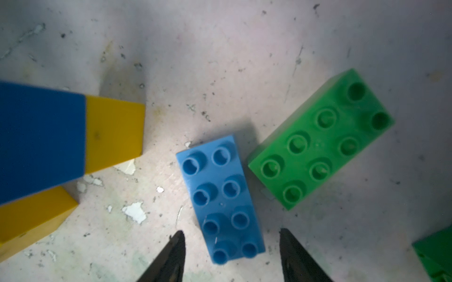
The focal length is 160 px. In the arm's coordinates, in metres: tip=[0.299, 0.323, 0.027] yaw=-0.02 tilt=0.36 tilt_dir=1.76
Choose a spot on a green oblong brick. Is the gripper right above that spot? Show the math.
Green oblong brick: pixel (320, 144)
Going straight down, the gripper lands at: (229, 236)
Offset right in the picture ≈ 0.044 m
Offset up in the picture ≈ 0.053 m
Picture right, in the arm's axes = (cos(yaw), sin(yaw)) = (cos(-0.02), sin(-0.02)) = (1.000, -0.020)
Picture up, in the arm's axes = (-sin(yaw), cos(yaw)) = (0.020, 1.000)
Move = offset right × picture right + offset up × picture up = 0.044 × (1.000, -0.020) + 0.053 × (0.020, 1.000) = (0.045, 0.052) m
New position = tip + move = (0.299, 0.323) + (0.045, 0.052) = (0.344, 0.375) m
Distance to move = √(0.045² + 0.052²) = 0.069 m
Lined up (within 0.02 m)? 0.069 ≥ 0.02, so no
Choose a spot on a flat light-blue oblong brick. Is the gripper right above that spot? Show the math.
Flat light-blue oblong brick: pixel (221, 198)
Going straight down, the gripper lands at: (229, 236)
Offset right in the picture ≈ -0.004 m
Offset up in the picture ≈ 0.025 m
Picture right, in the arm's axes = (cos(yaw), sin(yaw)) = (cos(-0.02), sin(-0.02)) = (1.000, -0.020)
Picture up, in the arm's axes = (-sin(yaw), cos(yaw)) = (0.020, 1.000)
Move = offset right × picture right + offset up × picture up = -0.004 × (1.000, -0.020) + 0.025 × (0.020, 1.000) = (-0.004, 0.025) m
New position = tip + move = (0.299, 0.323) + (-0.004, 0.025) = (0.295, 0.348) m
Distance to move = √((-0.004)² + 0.025²) = 0.025 m
Lined up (within 0.02 m)? 0.025 ≥ 0.02, so no
